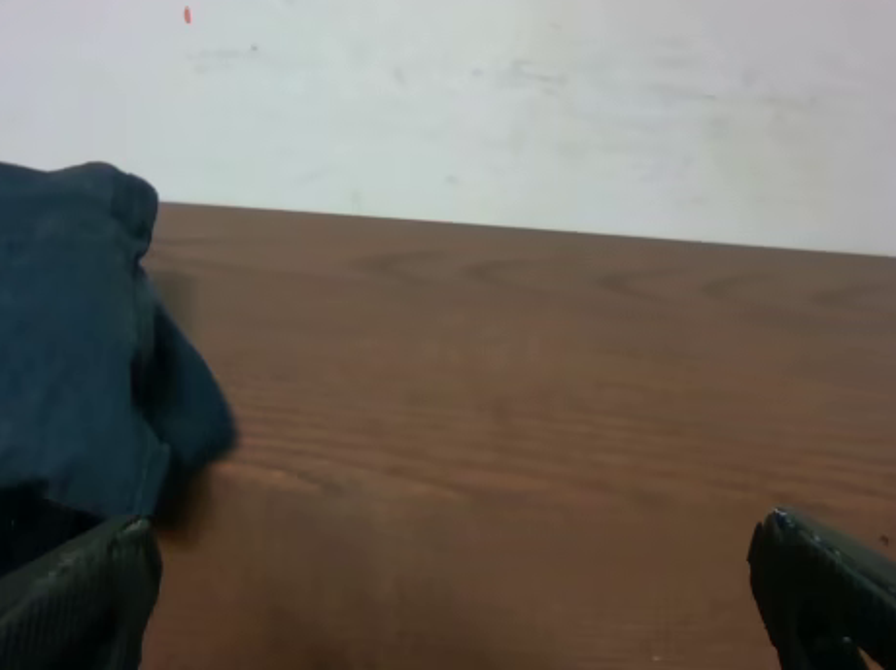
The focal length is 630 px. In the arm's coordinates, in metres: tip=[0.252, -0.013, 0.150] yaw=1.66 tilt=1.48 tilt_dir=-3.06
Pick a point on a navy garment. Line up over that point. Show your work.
Navy garment: pixel (22, 377)
Going straight down, the gripper lands: below the image
Error right in the image ≈ -0.144 m
Error up in the image ≈ 0.110 m
Image right, in the arm's axes = (cos(yaw), sin(yaw)) = (cos(1.66), sin(1.66)) = (-0.089, 0.996)
Image up, in the arm's axes = (-sin(yaw), cos(yaw)) = (-0.996, -0.089)
Move = error right * image right + error up * image up = -0.144 * (-0.089, 0.996) + 0.110 * (-0.996, -0.089) = (-0.097, -0.153) m
New position = tip + move = (0.252, -0.013) + (-0.097, -0.153) = (0.155, -0.166) m
Length of the move = sqrt((-0.097)^2 + (-0.153)^2) = 0.181 m
Lined up to begin with (within 0.02 m)? 0.181 >= 0.02, so no
